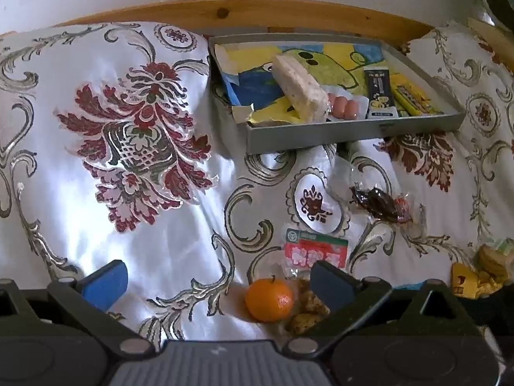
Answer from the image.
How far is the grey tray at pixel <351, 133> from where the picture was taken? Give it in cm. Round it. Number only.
29
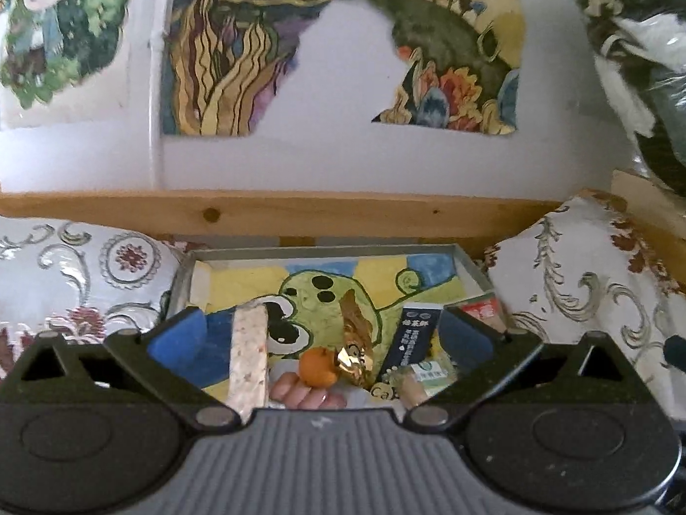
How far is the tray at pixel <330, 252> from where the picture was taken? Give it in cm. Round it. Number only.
46
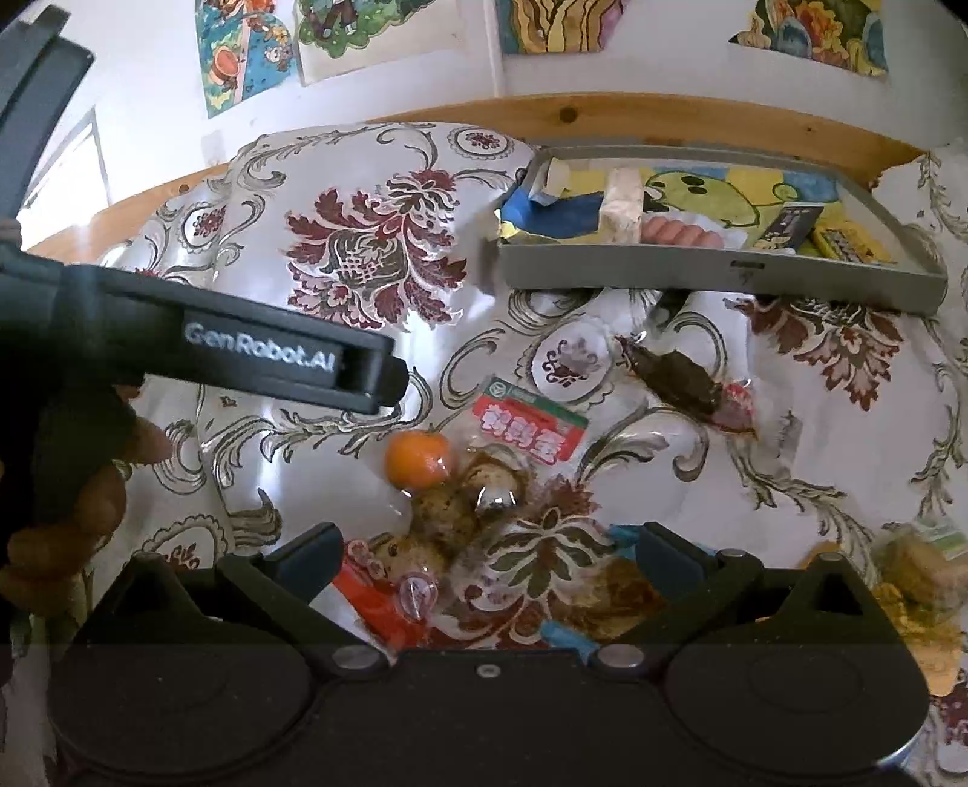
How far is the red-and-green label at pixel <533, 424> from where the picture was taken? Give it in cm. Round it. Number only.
24
